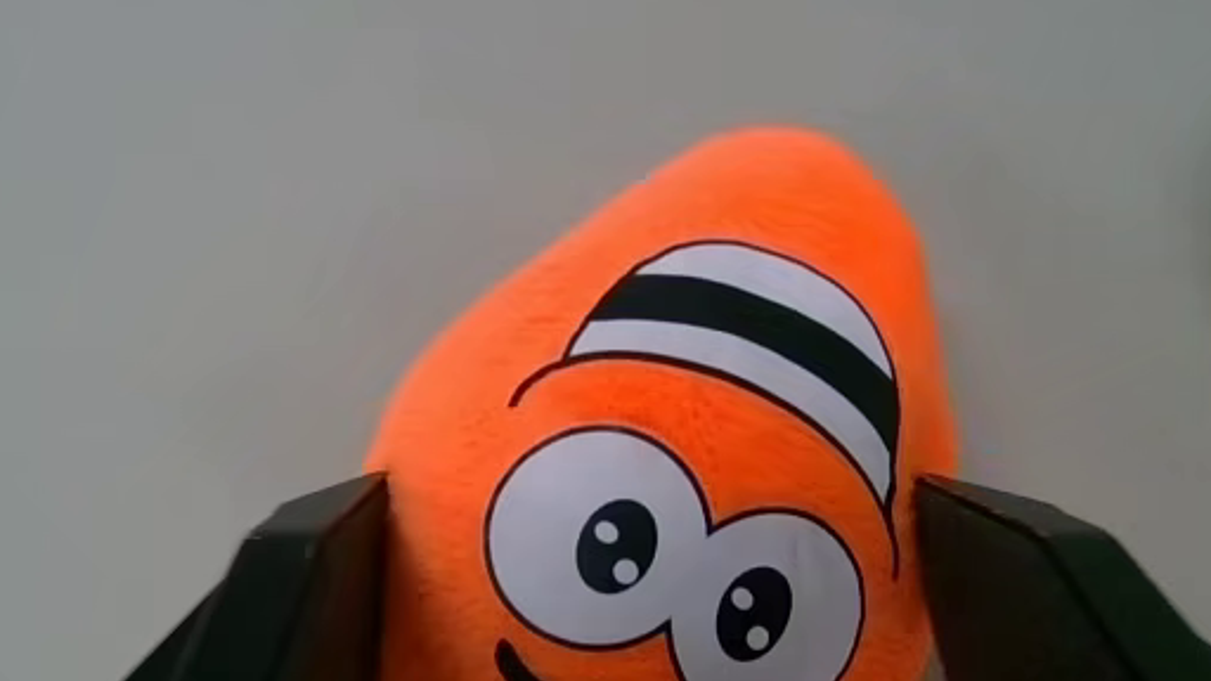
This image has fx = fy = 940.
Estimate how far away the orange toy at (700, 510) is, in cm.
10.1
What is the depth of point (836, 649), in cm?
9.5
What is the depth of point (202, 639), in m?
0.07
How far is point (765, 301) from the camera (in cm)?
10.0
